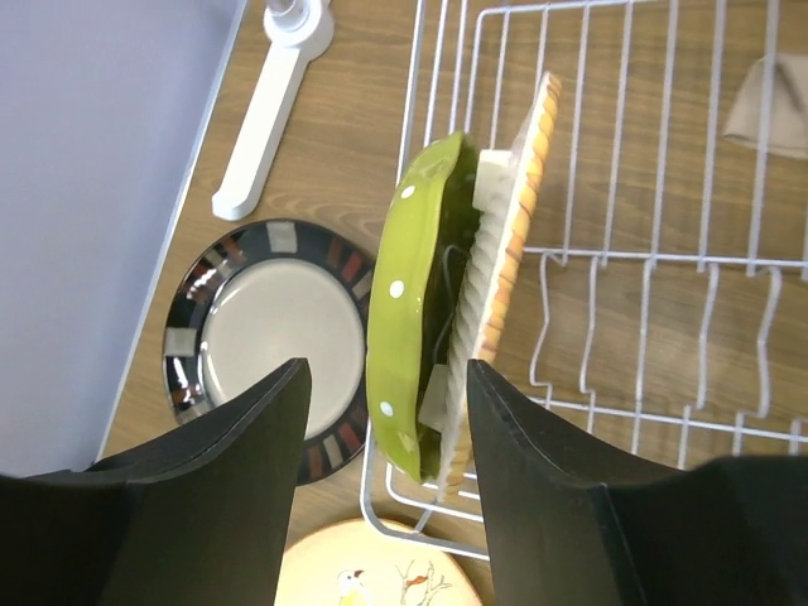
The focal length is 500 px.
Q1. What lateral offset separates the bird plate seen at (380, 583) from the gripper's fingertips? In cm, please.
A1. Left 1.5 cm.

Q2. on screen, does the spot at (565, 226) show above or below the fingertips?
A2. Above.

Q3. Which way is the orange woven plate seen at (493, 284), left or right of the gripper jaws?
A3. Right.

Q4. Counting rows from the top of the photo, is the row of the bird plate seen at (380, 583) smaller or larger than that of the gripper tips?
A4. Larger.

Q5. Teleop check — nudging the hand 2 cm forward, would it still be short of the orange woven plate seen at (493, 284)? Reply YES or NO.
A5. YES.

